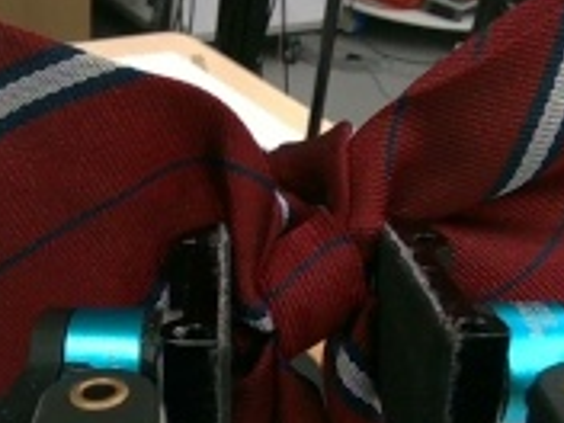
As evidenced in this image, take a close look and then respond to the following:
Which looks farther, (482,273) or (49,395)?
(482,273)

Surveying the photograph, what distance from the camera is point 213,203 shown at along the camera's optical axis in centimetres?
9.9

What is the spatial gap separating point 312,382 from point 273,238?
22 mm

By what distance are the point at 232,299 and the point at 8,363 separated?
3.9 cm

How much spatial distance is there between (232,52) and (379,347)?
1.473 meters

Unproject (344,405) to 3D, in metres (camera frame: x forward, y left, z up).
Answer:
(0.097, -0.009, -0.027)

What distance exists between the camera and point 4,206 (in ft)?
0.311

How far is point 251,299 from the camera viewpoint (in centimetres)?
9.4

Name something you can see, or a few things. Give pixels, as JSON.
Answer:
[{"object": "striped bow tie", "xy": [306, 270]}]

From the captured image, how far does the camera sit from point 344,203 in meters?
0.103

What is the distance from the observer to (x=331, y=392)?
9.8cm

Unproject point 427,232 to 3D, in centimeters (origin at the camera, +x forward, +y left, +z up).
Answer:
(9.7, -2.0, -0.3)

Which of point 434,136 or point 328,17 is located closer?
point 434,136

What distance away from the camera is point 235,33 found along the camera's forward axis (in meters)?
1.505

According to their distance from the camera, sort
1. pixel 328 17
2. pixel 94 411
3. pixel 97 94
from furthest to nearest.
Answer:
pixel 328 17, pixel 97 94, pixel 94 411

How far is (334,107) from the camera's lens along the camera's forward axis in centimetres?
224.6

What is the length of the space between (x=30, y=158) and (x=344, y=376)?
5.3 centimetres

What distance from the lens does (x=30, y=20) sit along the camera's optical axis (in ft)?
6.365
